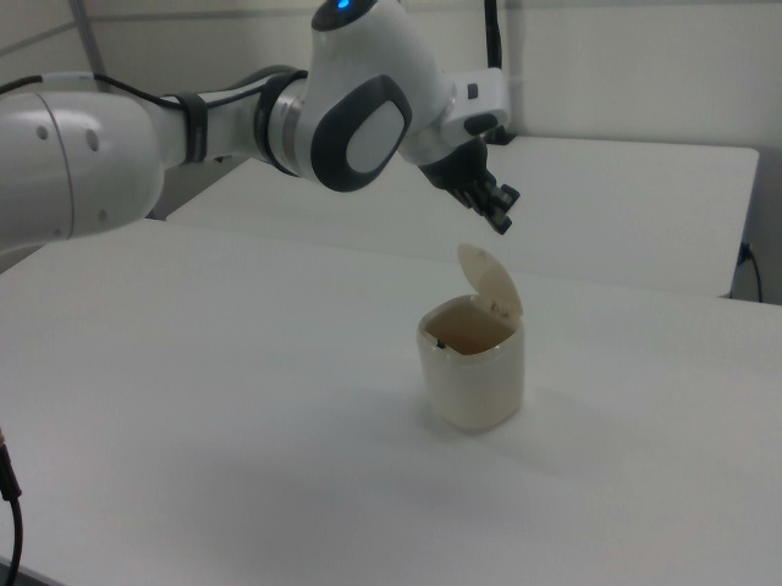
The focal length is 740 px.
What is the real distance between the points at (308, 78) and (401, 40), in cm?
9.1
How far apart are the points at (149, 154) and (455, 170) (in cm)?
34.1
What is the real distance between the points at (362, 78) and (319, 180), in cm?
9.9
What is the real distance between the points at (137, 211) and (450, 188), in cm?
36.0
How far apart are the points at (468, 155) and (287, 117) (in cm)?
20.5
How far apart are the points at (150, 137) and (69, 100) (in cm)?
6.1
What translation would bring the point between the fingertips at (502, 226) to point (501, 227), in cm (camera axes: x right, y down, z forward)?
-0.4, 0.3, -1.7
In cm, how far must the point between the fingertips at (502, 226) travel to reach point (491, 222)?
2.8
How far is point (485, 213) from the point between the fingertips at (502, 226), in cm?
5.5
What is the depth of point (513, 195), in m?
0.818
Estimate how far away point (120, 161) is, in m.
0.535
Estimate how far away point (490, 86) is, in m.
0.741
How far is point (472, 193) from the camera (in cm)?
83.7
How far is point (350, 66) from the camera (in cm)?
65.8
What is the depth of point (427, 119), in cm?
72.6
